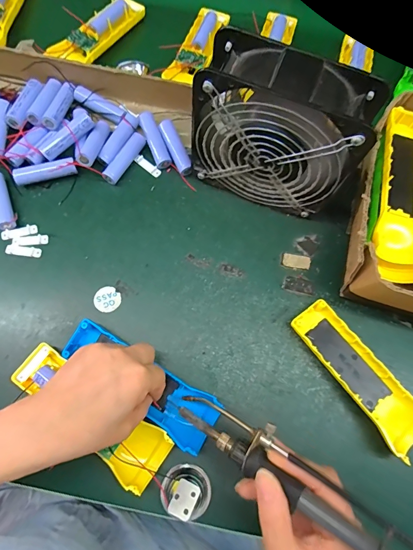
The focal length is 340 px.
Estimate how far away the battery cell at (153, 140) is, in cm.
39.1
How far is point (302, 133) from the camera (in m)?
0.286
